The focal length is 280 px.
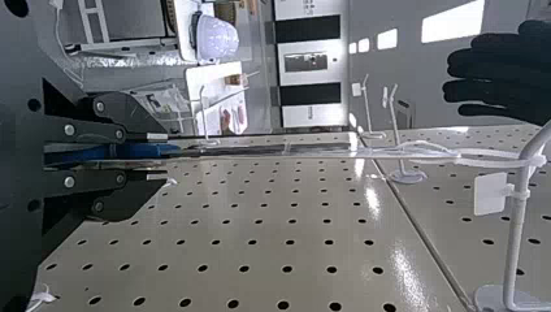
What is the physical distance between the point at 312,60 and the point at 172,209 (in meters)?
4.666

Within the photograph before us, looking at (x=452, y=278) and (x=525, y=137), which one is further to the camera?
(x=525, y=137)

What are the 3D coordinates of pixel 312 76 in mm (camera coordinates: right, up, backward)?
(540, 1305, -4682)

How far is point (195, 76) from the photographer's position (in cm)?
150.9

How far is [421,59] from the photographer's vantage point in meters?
2.870

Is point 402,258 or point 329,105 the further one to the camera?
point 329,105

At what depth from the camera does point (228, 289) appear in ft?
0.567

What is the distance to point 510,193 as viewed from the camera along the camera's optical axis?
119 millimetres

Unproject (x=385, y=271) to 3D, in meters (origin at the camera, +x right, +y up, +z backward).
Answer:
(0.067, -0.074, -0.178)

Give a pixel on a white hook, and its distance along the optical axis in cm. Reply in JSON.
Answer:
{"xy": [517, 228], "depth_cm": 12.3}

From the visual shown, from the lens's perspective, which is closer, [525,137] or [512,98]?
[512,98]

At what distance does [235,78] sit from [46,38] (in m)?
1.090

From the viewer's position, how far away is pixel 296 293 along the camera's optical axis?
166 mm

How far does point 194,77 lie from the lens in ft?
4.917

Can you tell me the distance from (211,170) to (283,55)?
15.098 ft

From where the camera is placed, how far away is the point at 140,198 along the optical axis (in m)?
0.131

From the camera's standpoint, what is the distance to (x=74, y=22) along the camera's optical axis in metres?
1.550

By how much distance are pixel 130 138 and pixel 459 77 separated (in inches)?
11.61
